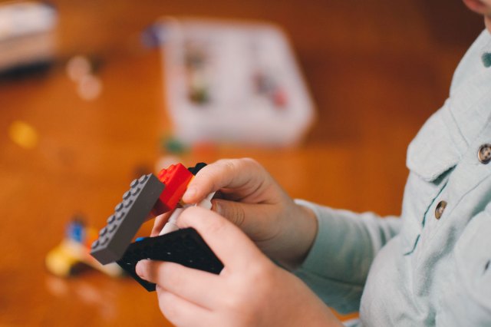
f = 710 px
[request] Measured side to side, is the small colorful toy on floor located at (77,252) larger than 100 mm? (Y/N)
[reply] N
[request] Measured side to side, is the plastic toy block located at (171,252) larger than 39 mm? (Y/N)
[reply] N
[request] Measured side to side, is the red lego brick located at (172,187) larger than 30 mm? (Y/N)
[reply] N
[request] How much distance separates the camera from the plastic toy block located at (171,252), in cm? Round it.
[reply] Approximately 33 cm.
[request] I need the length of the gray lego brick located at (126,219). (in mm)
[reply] Roughly 47 mm.
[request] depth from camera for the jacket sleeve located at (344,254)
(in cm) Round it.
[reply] Looks like 42 cm.
